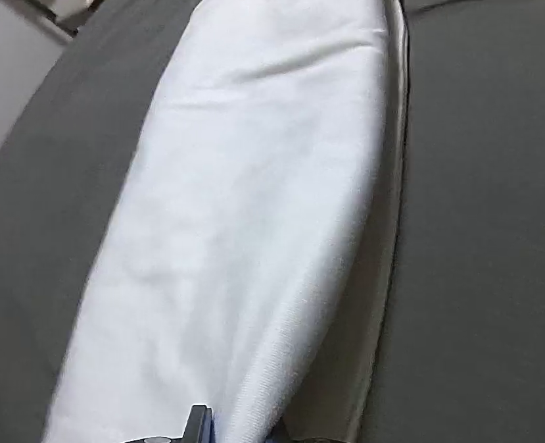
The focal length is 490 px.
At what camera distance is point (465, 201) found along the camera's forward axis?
0.206 m

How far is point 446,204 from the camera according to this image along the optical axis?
0.693 ft

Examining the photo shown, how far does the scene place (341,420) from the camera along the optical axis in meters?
0.178

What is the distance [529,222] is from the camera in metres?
0.182

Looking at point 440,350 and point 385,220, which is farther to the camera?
point 385,220

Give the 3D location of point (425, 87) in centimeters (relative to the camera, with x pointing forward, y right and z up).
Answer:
(25.5, 8.2, 7.4)

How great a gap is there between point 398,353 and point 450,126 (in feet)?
0.373

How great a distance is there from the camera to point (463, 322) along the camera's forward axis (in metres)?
0.178

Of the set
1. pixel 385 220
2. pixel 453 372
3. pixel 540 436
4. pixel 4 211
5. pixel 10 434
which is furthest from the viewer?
pixel 4 211

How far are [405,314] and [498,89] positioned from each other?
123mm

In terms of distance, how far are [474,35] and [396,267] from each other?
14.6cm

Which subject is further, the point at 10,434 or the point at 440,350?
the point at 10,434

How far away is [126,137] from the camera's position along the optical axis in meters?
0.458

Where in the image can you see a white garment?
(268, 174)

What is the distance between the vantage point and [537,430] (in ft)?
0.458

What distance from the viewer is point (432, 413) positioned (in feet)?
0.546

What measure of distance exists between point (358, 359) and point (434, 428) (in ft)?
0.136

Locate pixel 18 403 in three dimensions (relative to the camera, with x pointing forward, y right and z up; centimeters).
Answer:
(35.0, -20.8, -14.4)
